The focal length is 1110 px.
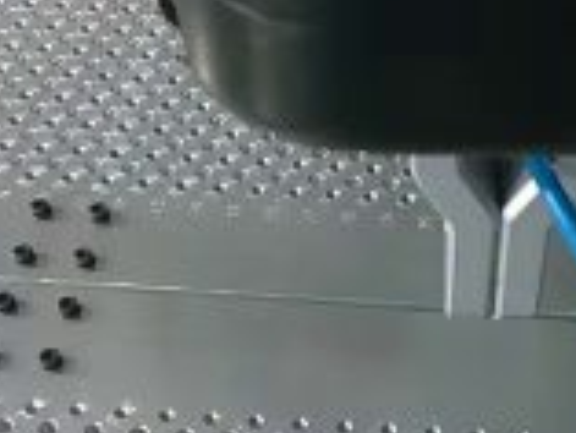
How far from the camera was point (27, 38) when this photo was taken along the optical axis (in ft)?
2.25

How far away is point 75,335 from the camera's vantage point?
0.54 m

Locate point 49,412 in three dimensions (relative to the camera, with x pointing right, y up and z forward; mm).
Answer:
(-106, -88, 512)

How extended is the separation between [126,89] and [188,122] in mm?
47

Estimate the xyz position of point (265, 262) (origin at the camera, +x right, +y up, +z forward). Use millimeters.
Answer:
(-11, -23, 561)

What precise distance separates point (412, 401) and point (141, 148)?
21.6cm

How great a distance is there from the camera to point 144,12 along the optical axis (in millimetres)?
696

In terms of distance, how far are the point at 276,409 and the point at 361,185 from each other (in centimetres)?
14.3

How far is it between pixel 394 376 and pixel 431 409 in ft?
0.08

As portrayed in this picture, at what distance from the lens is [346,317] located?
0.54 metres

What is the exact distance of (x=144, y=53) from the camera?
2.204 feet

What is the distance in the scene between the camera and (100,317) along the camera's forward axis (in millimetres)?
545

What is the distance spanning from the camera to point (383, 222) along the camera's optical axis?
1.885 feet

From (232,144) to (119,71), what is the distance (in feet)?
0.30

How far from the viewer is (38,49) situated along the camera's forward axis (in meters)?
0.68

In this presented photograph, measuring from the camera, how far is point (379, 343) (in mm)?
525

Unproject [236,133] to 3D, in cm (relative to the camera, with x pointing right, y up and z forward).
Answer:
(-2.8, 4.6, 62.3)
